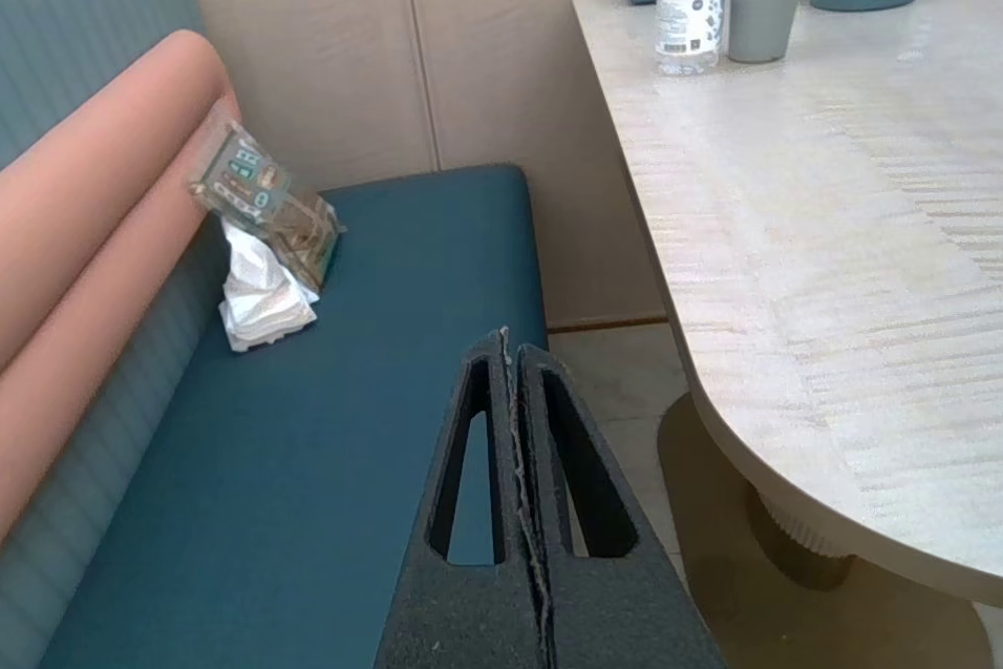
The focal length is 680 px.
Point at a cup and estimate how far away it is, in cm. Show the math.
Pixel: (766, 47)
Edges: (730, 30), (790, 30)
Size in pixels = 790 - 730 = 60 px
Physical size: about 6.3 cm
Distance from the camera = focal length * physical size / size in pixels = 680 * 6.3 / 60 = 71.4 cm
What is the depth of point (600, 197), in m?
1.53
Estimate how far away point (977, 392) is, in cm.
34.7
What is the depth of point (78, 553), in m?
0.78
